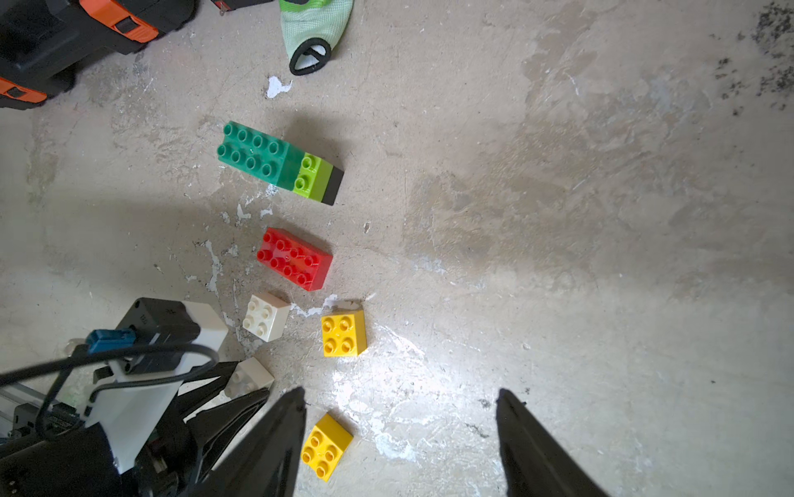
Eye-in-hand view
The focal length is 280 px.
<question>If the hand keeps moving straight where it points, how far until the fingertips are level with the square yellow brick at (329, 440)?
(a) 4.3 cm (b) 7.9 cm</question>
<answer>b</answer>
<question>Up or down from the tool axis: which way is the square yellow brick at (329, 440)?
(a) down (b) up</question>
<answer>a</answer>
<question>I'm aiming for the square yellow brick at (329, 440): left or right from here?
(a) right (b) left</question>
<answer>b</answer>
